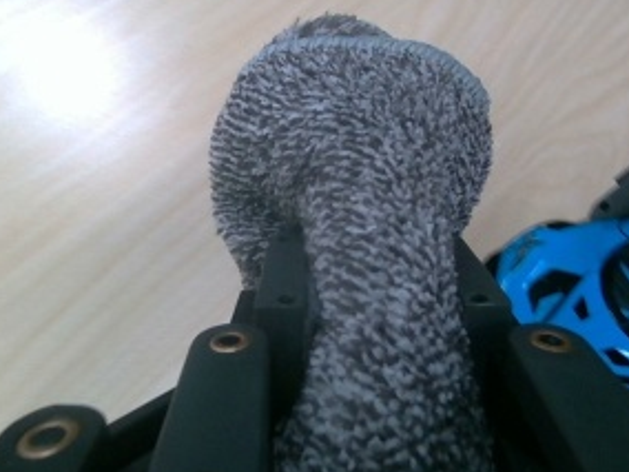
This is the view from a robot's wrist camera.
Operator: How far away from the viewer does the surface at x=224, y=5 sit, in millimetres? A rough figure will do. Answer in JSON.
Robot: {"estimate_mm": 298}
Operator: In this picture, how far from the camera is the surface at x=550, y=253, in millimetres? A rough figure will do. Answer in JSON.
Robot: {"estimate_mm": 132}
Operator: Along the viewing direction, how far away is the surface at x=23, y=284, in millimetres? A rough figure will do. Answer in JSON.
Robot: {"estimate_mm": 194}
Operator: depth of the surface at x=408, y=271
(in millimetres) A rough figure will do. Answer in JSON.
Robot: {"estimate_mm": 76}
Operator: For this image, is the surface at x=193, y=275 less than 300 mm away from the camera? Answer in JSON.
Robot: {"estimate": true}
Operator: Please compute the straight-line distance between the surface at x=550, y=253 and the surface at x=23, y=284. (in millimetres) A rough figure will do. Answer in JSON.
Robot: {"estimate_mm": 194}
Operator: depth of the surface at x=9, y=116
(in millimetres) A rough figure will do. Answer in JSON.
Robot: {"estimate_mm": 242}
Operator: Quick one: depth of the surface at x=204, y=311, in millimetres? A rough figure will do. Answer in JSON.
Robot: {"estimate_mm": 192}
